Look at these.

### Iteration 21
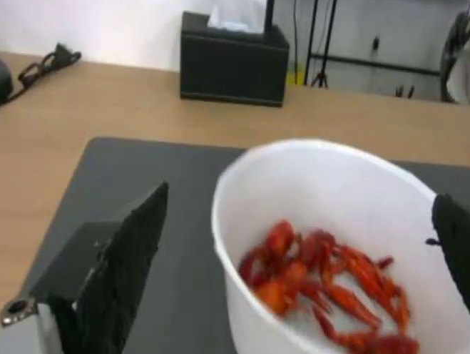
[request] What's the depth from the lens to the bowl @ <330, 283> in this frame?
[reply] Depth: 0.34 m.
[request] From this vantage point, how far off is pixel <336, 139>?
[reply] Pixel <336, 139> sits about 0.64 m away.

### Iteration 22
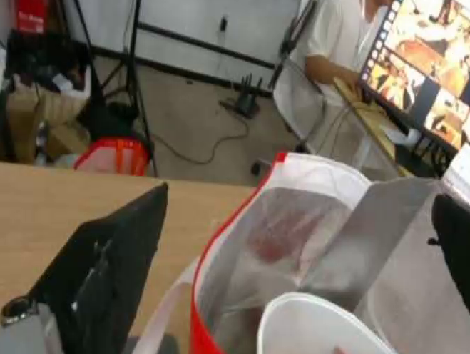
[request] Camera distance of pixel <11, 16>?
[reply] Looks like 2.16 m.
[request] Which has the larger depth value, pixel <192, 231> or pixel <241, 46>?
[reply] Pixel <241, 46>, it's more distant.
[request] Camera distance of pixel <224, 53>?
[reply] Depth: 2.88 m.
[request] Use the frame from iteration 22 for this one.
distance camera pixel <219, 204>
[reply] Pixel <219, 204> sits about 0.71 m away.
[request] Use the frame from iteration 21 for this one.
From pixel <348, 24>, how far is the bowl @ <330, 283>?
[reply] Straight line: 2.89 m.
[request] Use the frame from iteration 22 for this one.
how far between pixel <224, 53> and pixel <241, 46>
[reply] Approximately 0.17 m.
